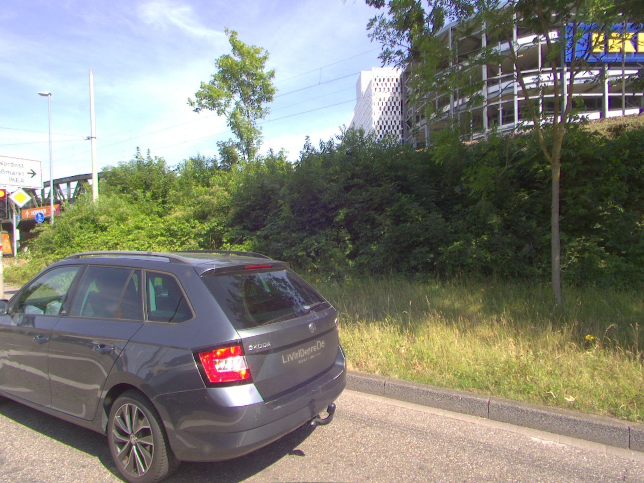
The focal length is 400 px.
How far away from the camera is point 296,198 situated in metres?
12.1

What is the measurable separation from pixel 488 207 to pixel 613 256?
3100 millimetres

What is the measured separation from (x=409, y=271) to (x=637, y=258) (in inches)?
204

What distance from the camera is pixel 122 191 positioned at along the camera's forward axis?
2610 centimetres

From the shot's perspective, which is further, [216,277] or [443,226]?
[443,226]

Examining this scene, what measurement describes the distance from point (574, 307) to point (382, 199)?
18.6ft

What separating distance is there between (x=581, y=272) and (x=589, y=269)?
164mm

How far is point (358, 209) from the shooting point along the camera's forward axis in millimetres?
12663

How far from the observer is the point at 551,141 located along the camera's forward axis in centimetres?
701

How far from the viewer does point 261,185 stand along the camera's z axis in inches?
503

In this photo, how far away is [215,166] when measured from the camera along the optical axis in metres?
20.5

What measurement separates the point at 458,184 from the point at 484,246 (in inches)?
142

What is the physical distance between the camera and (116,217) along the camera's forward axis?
1696 centimetres

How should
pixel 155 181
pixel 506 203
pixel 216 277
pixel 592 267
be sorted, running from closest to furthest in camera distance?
pixel 216 277
pixel 592 267
pixel 506 203
pixel 155 181

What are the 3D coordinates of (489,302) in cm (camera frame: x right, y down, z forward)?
(336, 117, 803)

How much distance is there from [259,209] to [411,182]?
16.6 feet

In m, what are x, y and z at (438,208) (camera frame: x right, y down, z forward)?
(3.47, -0.94, 12.00)

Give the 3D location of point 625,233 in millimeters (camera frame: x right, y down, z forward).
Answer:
(7265, -178, 9716)

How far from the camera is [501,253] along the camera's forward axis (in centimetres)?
955

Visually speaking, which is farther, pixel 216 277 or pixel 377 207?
pixel 377 207

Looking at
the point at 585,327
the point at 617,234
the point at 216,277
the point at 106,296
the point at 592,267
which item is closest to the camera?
the point at 216,277

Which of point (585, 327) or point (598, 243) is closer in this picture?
point (585, 327)

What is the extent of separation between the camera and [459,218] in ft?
38.5
